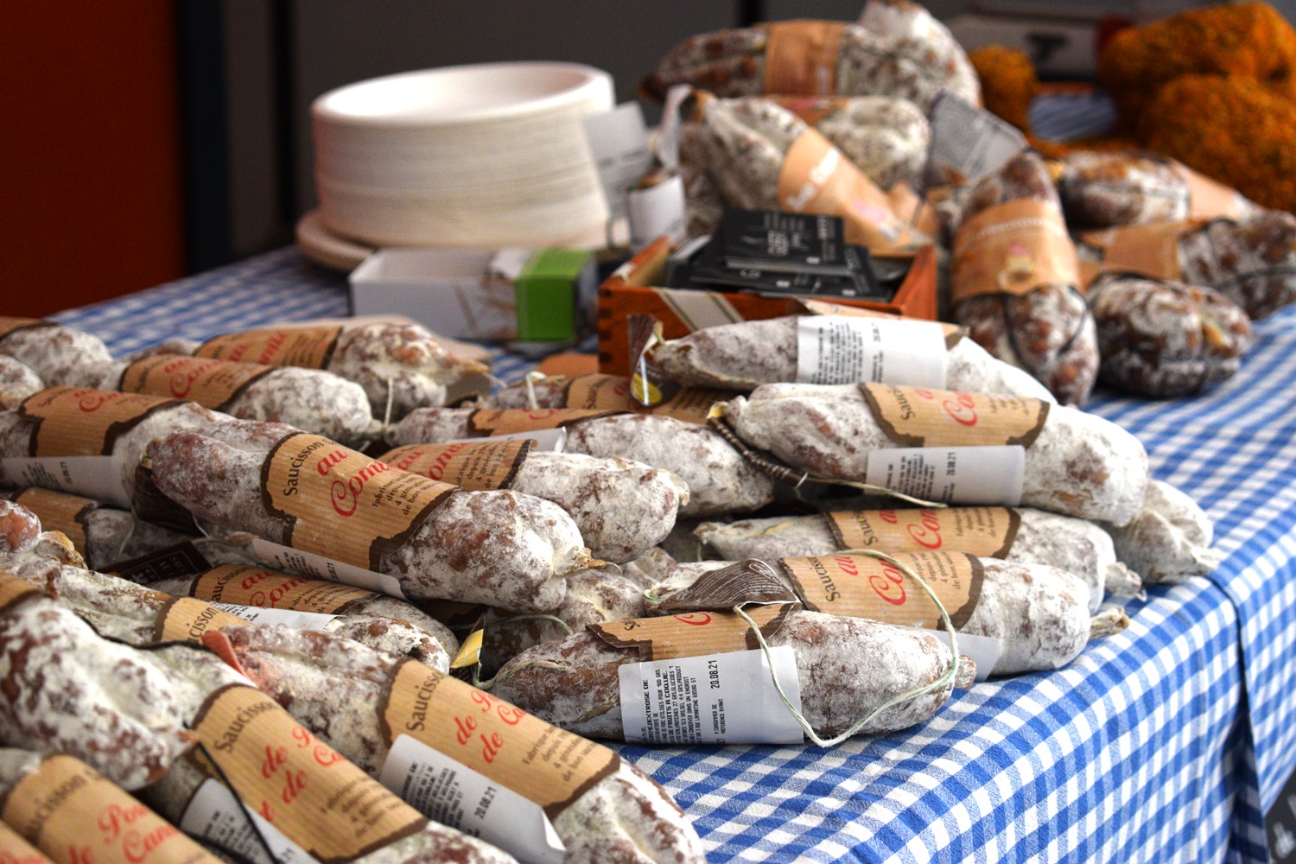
the white mold-covered sausage at (433,549) depth: 69cm
the stack of paper plate at (461,155) camera depth: 116cm
the white cardboard box at (437,292) depth from viewpoint: 110cm
more remote of the spot at pixel (657,215) and the spot at pixel (202,682): The spot at pixel (657,215)
